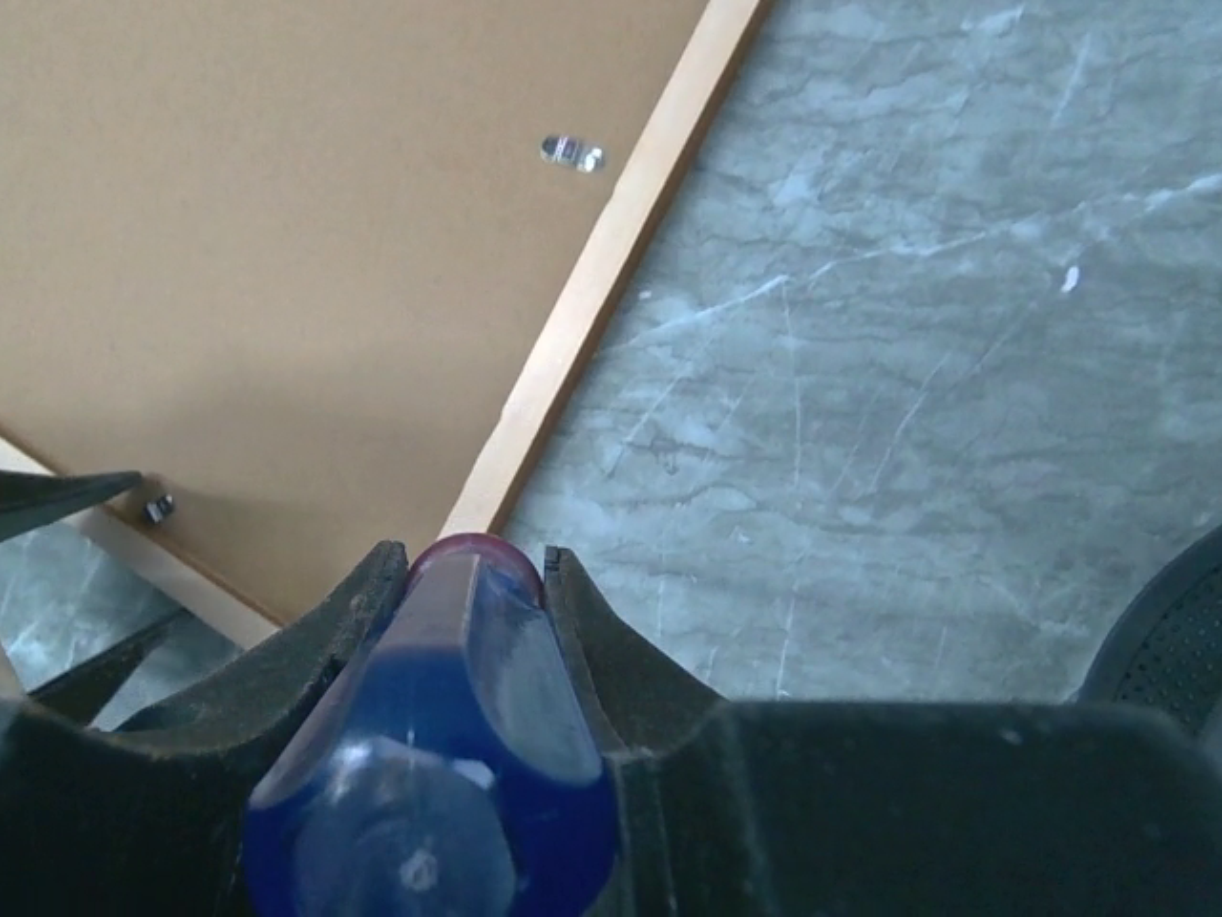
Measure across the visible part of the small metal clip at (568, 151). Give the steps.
Physical size ~ 2.2 cm
Endpoints: (543, 144), (604, 162)
Apparent size = sqrt((604 - 543)**2 + (162 - 144)**2) = 64 px
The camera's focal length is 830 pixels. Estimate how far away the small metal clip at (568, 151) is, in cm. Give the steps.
Depth = focal length * physical size / apparent size = 830 * 2.2 / 64 = 28.5 cm
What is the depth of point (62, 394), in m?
0.347
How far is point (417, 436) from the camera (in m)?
0.301
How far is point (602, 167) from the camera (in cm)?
28.2
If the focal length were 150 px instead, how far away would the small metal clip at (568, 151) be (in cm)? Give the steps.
Depth = focal length * physical size / apparent size = 150 * 2.2 / 64 = 5.2 cm
